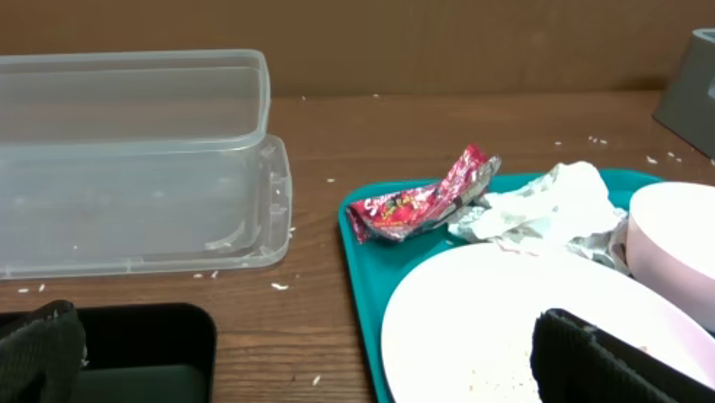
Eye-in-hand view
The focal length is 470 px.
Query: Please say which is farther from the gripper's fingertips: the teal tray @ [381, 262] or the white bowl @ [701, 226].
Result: the white bowl
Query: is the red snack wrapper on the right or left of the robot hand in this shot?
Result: right
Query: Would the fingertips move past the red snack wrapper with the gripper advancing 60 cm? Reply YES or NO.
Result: YES
